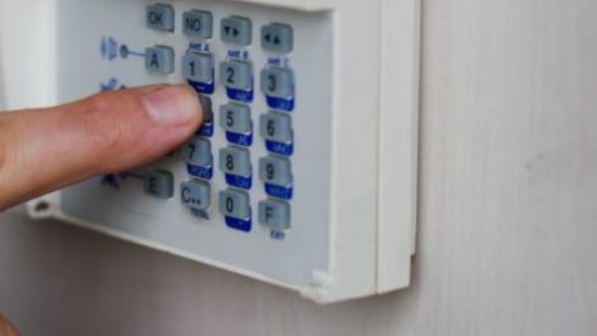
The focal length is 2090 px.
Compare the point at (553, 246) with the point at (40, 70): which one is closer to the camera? the point at (553, 246)
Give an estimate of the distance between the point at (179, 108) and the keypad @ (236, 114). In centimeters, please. 1.7 cm
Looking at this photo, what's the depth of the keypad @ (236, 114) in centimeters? 51.1 cm
